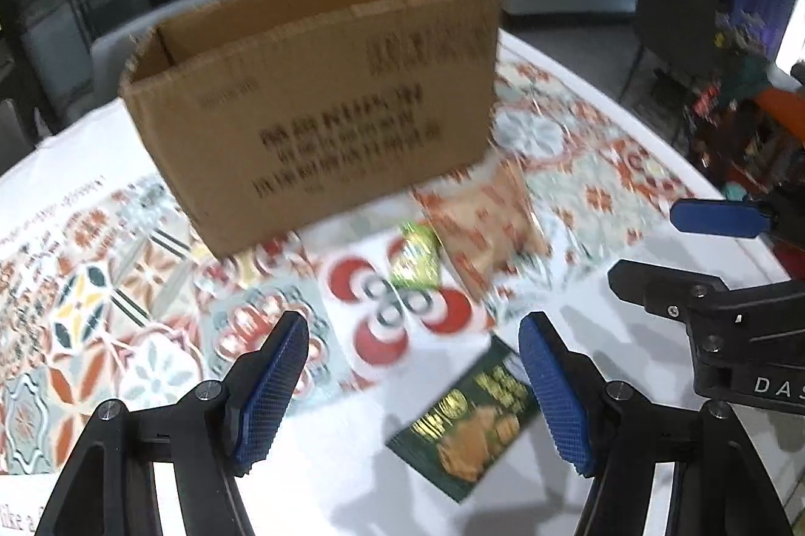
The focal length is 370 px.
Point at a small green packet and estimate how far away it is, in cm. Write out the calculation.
Location: (415, 257)
Endpoints: (414, 290), (417, 223)
Size in the image = √((417 − 414)² + (290 − 223)²) = 67 px
Actual size ≈ 4.5 cm
Distance = focal length × actual size / size in the image = 370 × 4.5 / 67 = 24.9 cm
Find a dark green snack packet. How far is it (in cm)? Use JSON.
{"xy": [470, 422], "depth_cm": 17.3}
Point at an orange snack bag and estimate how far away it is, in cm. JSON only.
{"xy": [488, 227], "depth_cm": 22.1}
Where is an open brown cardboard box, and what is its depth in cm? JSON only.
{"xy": [315, 105], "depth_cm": 19.9}
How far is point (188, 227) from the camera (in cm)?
28.0
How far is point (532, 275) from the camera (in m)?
0.242
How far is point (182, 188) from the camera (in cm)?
19.4
